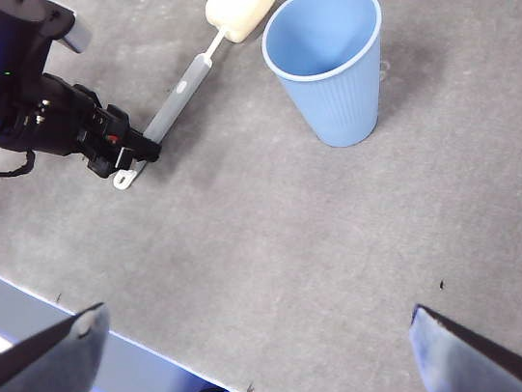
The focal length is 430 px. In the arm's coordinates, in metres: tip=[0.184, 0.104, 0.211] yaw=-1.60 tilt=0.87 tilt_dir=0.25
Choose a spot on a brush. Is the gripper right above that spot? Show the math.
Brush: pixel (182, 92)
Where the gripper would land: (348, 388)
Offset right in the picture ≈ -0.142 m
Offset up in the picture ≈ 0.287 m
Picture right, in the arm's axes = (cos(yaw), sin(yaw)) = (cos(-1.60), sin(-1.60)) = (-0.029, -1.000)
Picture up, in the arm's axes = (-sin(yaw), cos(yaw)) = (1.000, -0.029)
Move = offset right * picture right + offset up * picture up = -0.142 * (-0.029, -1.000) + 0.287 * (1.000, -0.029) = (0.291, 0.134) m
Goal = tip + move = (0.184, 0.104) + (0.291, 0.134) = (0.475, 0.238) m
Length of the move = sqrt(0.291^2 + 0.134^2) = 0.320 m
Lined up (within 0.02 m)? 0.320 >= 0.02, so no
